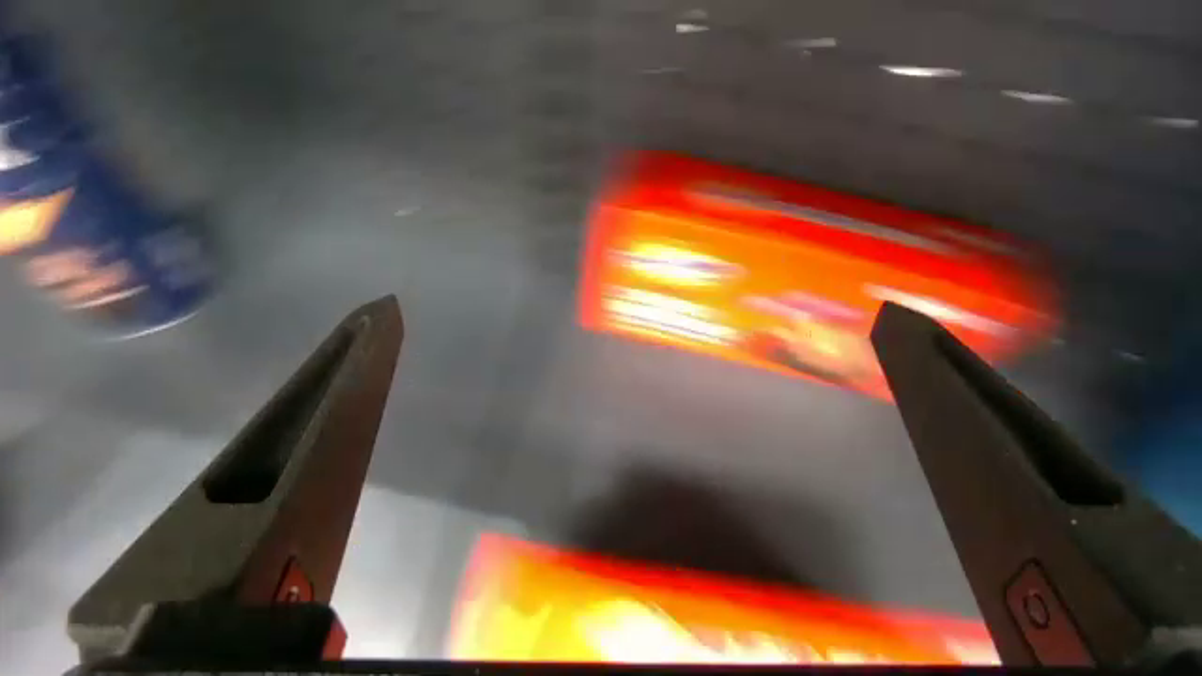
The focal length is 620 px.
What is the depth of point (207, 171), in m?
0.362
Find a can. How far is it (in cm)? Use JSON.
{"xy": [109, 256], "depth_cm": 29.8}
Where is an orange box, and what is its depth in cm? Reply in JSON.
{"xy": [748, 263], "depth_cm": 32.6}
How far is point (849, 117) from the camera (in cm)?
28.8
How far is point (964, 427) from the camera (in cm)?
9.3
